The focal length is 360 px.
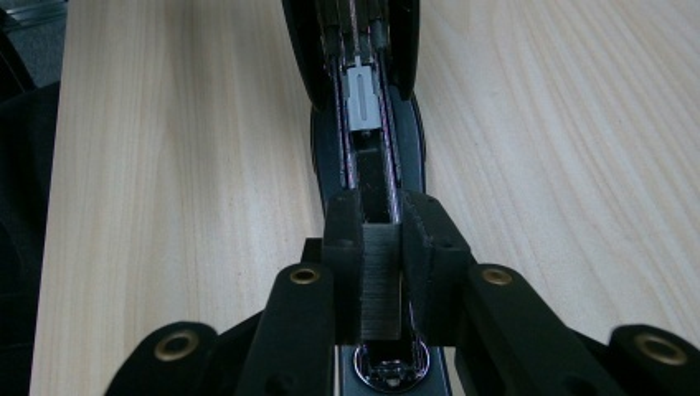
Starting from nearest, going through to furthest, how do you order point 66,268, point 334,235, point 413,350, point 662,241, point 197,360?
1. point 197,360
2. point 334,235
3. point 413,350
4. point 662,241
5. point 66,268

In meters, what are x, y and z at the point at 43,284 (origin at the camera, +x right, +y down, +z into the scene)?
(-0.150, 0.043, 0.174)

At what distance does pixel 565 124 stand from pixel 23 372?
29.3 cm

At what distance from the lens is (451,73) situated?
191mm

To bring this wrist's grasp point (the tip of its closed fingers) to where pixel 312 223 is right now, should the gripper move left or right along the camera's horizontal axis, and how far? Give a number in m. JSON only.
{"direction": "left", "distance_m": 0.026}

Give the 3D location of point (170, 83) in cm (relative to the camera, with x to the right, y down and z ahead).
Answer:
(-10.4, -6.7, 20.8)

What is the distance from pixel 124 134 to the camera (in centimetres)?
19.9

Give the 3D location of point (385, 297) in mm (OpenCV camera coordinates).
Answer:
(10, 28, 102)

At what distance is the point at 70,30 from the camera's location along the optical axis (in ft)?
0.762

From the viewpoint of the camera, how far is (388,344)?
0.424 feet

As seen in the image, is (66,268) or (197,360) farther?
(66,268)

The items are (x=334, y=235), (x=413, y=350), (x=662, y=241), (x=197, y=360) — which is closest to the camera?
(x=197, y=360)

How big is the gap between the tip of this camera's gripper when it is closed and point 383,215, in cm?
0.4

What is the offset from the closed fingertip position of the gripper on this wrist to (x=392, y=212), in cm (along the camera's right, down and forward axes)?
(0.5, -0.2, 0.3)

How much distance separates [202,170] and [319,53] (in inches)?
3.55

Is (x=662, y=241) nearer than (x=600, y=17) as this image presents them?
Yes

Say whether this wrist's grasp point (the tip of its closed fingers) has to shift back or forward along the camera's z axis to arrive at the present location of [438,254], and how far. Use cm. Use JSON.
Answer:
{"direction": "back", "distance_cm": 3.8}

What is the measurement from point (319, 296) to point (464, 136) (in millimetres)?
137

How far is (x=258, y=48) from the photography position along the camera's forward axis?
21.0 cm

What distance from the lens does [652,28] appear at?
187 mm

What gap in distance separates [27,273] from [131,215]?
0.073 m

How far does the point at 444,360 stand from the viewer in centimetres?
13.0

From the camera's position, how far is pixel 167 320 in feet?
0.532

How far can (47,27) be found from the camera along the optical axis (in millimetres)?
1374

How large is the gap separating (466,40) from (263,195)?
0.138m

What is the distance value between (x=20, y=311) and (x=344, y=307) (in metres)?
0.206

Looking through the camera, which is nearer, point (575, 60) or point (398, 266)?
point (398, 266)
